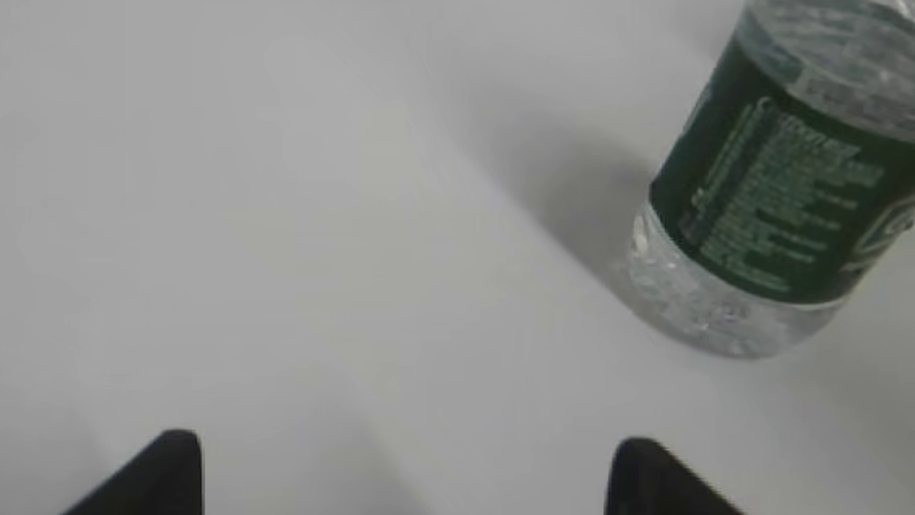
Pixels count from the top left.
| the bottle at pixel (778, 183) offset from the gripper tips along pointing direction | 5.4cm. |
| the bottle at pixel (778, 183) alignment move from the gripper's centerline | Right: 7.2cm; up: 3.2cm. |
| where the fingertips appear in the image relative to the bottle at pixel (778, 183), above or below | Below. |
